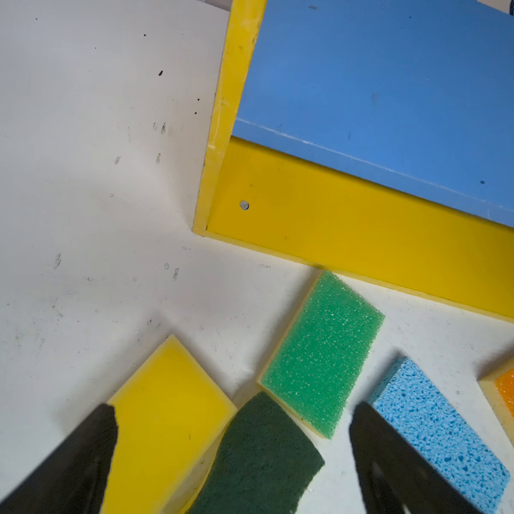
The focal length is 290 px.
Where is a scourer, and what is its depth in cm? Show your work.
Position in the image: (311, 372)
Edges: (292, 412), (360, 296)
Size in pixels = √((360 − 292)² + (412 − 296)²) = 134 px
Physical size ≈ 11.4 cm
Depth = focal length × physical size / size in pixels = 290 × 11.4 / 134 = 24.7 cm
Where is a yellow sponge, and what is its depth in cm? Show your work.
Position in the image: (174, 409)
Edges: (108, 402), (193, 467)
Size in pixels = √((193 − 108)² + (467 − 402)²) = 107 px
Physical size ≈ 6.9 cm
Depth = focal length × physical size / size in pixels = 290 × 6.9 / 107 = 18.7 cm
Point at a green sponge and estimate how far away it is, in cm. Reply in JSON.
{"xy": [268, 461], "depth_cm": 20.5}
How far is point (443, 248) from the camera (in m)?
0.319
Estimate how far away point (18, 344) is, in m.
0.219
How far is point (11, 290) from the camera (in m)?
0.230
